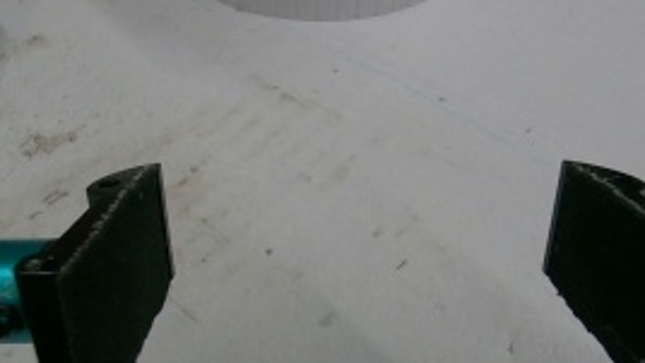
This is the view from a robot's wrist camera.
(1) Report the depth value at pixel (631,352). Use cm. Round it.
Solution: roughly 9 centimeters
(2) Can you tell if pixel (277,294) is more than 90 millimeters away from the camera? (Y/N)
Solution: Y
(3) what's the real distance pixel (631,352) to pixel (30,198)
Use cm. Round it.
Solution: roughly 19 centimeters
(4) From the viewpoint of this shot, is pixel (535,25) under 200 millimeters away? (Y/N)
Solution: N
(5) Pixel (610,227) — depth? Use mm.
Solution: roughly 93 millimeters
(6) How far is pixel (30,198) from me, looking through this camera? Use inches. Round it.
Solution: roughly 7 inches
